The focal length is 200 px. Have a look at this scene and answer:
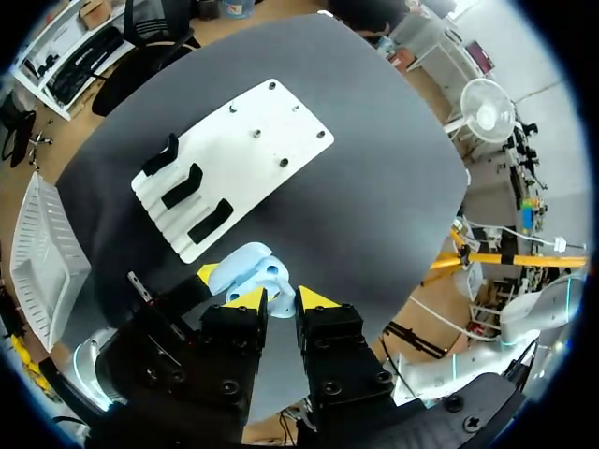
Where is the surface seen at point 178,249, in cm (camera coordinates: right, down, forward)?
(-15.3, 4.3, 24.3)

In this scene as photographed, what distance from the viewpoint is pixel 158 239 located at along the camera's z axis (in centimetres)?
24.3

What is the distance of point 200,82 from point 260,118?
14.4 cm

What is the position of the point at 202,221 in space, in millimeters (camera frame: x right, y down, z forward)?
(-108, 4, 233)

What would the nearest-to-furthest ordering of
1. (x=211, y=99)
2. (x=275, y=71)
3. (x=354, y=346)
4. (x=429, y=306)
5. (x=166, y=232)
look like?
(x=354, y=346) → (x=166, y=232) → (x=211, y=99) → (x=275, y=71) → (x=429, y=306)

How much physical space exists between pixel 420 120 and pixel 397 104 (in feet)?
0.268

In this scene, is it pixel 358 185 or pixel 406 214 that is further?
pixel 406 214

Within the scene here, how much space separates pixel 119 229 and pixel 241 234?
0.206m

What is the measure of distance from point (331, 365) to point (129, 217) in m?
0.319

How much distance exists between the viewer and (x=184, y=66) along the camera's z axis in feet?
0.861

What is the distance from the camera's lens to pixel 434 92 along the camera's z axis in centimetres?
161.2

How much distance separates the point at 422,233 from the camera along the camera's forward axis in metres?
0.342

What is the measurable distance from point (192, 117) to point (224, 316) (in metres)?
0.303

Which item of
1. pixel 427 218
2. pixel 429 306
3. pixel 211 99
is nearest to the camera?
pixel 211 99

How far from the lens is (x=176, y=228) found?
0.244 m

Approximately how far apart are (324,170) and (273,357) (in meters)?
0.316

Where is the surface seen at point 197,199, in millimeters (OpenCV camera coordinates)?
(-126, -25, 253)

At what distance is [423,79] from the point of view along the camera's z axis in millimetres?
1584

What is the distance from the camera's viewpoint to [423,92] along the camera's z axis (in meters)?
1.530

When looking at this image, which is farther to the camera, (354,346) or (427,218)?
(427,218)

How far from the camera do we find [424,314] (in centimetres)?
124.4

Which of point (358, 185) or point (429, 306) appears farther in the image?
point (429, 306)

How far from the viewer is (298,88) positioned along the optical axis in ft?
0.991
